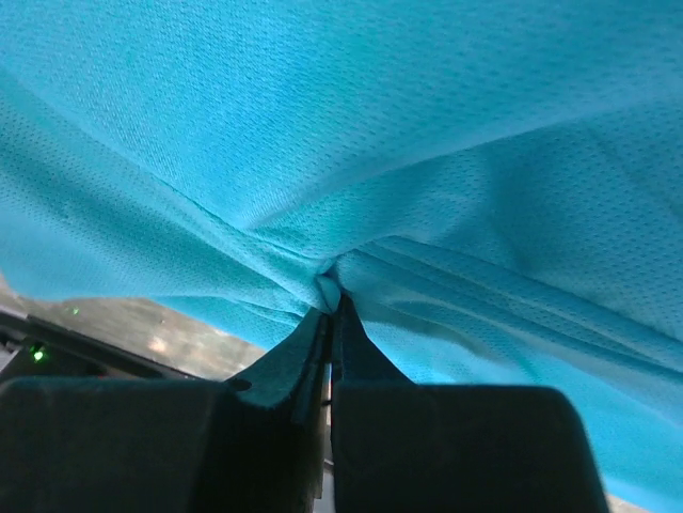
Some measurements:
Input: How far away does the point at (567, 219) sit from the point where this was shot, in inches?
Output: Around 3.1 inches
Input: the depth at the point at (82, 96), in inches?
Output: Around 3.7 inches
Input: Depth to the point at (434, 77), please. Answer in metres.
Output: Around 0.063 metres
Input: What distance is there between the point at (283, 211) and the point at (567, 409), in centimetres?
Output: Around 7.7 centimetres
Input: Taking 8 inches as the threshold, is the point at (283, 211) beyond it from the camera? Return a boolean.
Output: False
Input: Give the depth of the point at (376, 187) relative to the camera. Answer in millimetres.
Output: Around 90 millimetres
